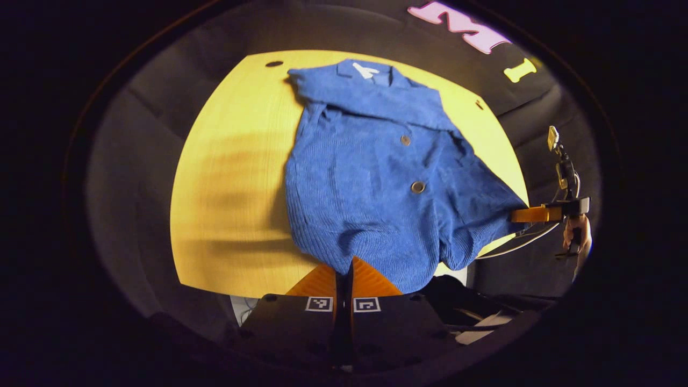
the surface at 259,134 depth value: 11.0 in.
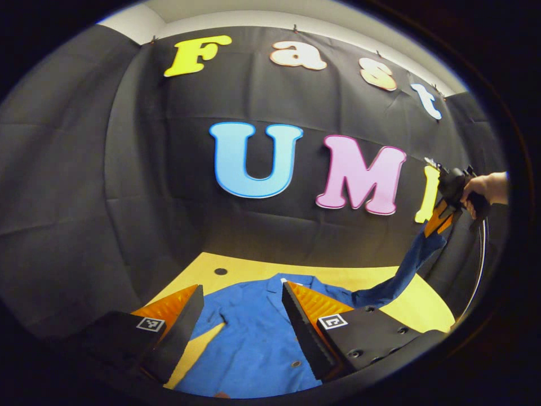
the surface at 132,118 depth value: 20.3 in.
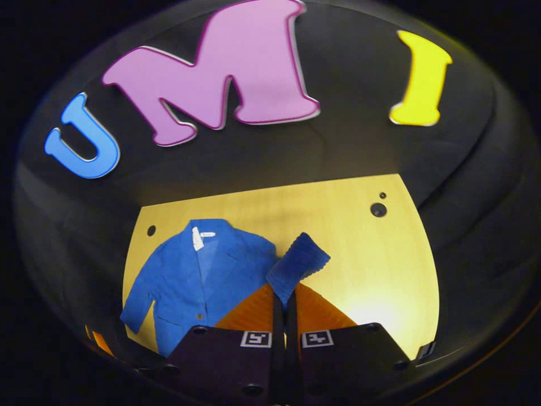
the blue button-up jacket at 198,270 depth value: 19.6 in.
